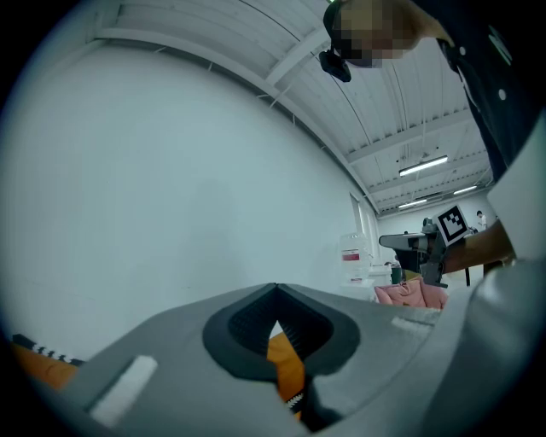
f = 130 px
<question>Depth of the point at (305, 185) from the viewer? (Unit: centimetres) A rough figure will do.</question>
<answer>Depth: 119 cm.</answer>
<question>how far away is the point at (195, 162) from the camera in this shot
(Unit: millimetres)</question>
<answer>The point at (195, 162) sits about 556 mm away.</answer>
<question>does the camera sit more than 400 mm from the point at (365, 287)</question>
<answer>yes</answer>
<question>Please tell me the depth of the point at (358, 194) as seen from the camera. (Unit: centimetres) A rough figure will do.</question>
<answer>About 299 cm.</answer>
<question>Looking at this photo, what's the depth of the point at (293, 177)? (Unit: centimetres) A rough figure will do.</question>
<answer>Around 108 cm.</answer>
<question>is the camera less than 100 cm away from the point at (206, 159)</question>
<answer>yes</answer>
